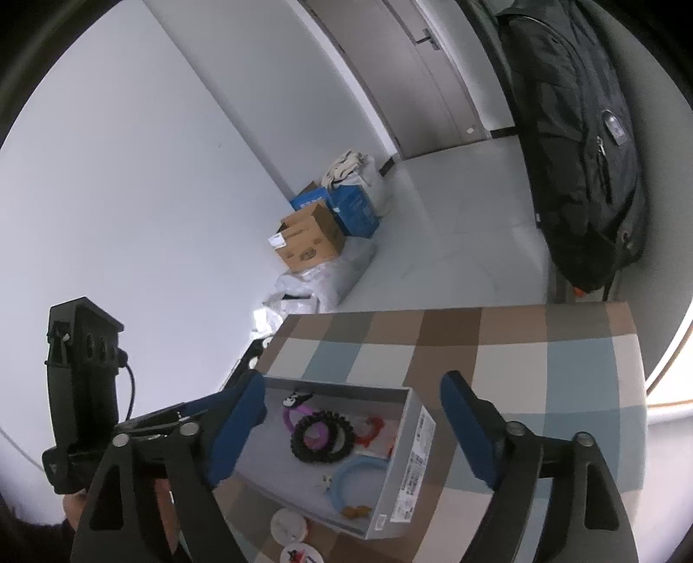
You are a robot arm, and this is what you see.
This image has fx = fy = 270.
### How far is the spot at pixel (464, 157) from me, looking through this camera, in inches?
64.7 in

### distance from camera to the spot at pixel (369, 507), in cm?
15.2 cm

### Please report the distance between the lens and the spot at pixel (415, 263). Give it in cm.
106.3 cm

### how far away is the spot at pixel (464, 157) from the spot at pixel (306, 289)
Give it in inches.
59.8 in

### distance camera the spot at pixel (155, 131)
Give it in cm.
69.6 cm

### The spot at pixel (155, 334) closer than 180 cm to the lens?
yes

